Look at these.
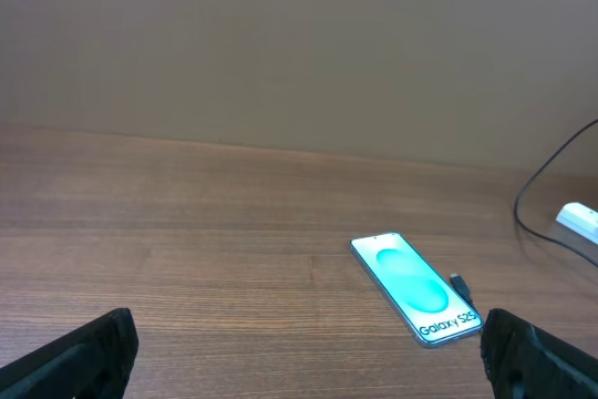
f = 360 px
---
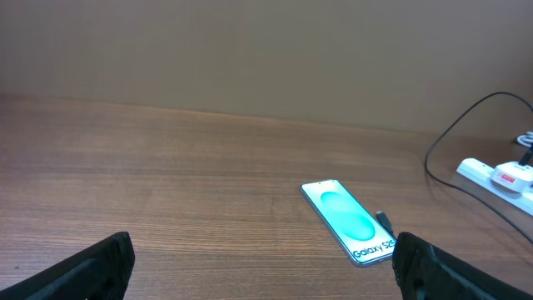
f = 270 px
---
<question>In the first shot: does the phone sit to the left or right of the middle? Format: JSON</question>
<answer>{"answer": "right"}</answer>
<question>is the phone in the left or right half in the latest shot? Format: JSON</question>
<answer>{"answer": "right"}</answer>
